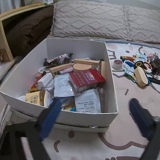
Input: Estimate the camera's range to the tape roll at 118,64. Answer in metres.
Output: 0.410m.
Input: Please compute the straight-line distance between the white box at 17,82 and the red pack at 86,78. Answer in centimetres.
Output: 20.1cm.
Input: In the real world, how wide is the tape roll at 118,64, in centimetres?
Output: 4.5cm.
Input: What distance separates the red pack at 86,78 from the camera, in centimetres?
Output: 24.9cm.
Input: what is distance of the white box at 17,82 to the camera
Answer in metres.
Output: 0.203m.
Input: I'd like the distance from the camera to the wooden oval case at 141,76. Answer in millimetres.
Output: 336mm.
